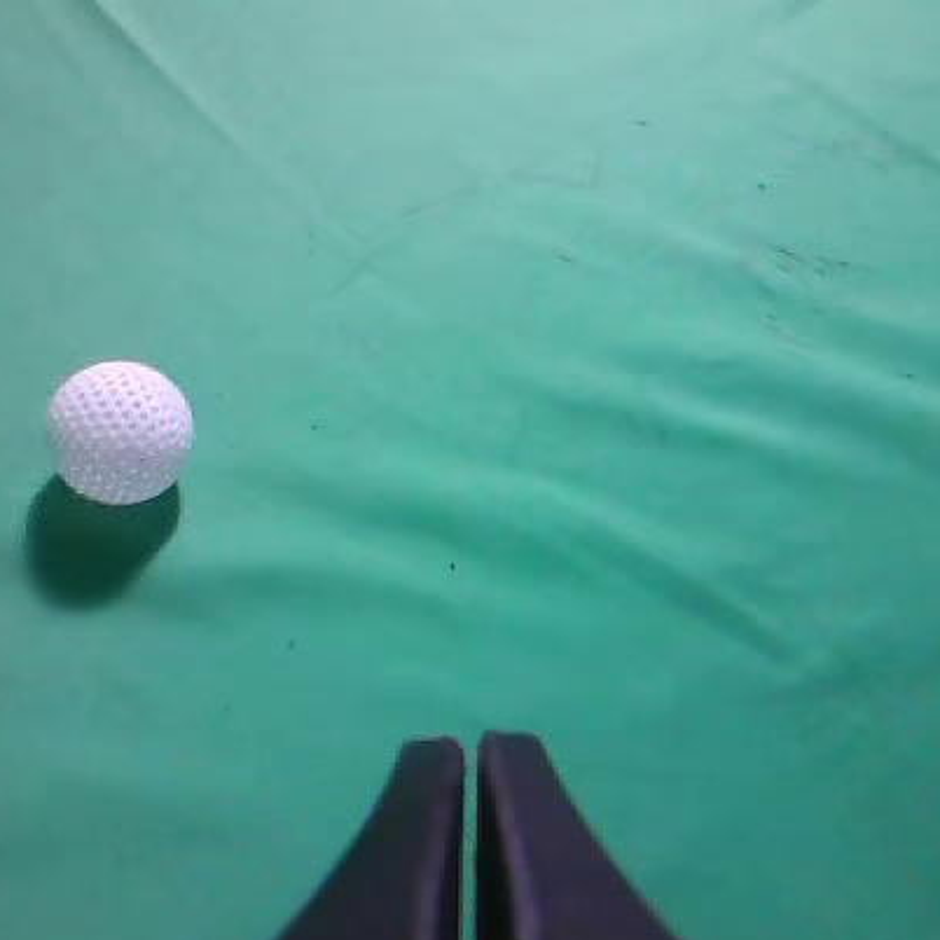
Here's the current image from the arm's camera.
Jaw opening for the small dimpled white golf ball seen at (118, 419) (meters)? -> 0.037 m
